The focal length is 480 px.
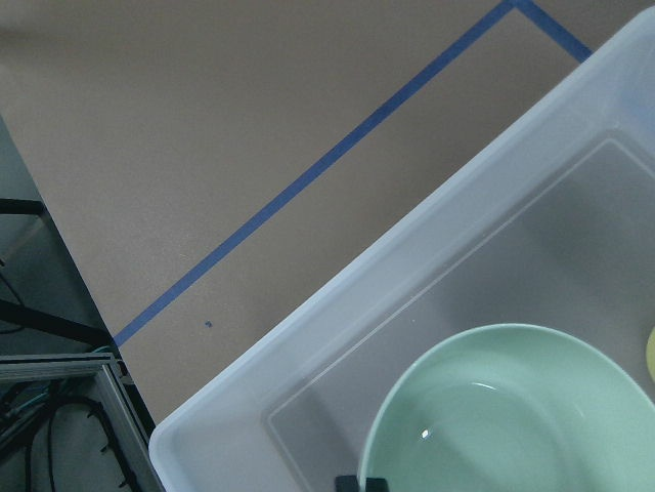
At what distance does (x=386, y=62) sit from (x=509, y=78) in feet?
0.287

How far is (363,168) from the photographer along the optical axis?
34.2 cm

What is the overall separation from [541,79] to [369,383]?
0.229 meters

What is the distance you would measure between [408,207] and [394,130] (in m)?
0.058

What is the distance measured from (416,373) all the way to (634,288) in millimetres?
158

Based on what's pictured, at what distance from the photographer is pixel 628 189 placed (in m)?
0.284

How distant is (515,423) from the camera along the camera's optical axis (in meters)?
0.230

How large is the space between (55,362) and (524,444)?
1.185 metres

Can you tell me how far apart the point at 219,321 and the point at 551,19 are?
1.026ft

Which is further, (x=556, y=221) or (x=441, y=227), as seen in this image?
(x=556, y=221)

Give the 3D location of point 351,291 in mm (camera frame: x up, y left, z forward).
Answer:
(-22, -12, 250)

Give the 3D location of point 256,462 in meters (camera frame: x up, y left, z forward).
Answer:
(-0.137, 0.046, 0.304)

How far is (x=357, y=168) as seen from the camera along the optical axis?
34.3 cm

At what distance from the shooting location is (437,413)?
0.774 feet

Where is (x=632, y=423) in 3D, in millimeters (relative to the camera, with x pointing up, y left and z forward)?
(-72, -126, 195)

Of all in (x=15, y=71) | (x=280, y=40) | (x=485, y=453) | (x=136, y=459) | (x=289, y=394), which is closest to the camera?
(x=485, y=453)

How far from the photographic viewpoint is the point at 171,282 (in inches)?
14.84

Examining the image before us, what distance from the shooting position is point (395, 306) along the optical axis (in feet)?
1.033

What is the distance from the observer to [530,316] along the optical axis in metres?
0.289

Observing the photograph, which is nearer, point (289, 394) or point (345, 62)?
point (289, 394)

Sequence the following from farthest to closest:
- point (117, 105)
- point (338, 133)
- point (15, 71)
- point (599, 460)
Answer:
point (15, 71) > point (117, 105) > point (338, 133) > point (599, 460)

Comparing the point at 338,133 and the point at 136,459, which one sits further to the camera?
the point at 136,459

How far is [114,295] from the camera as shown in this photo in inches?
15.47
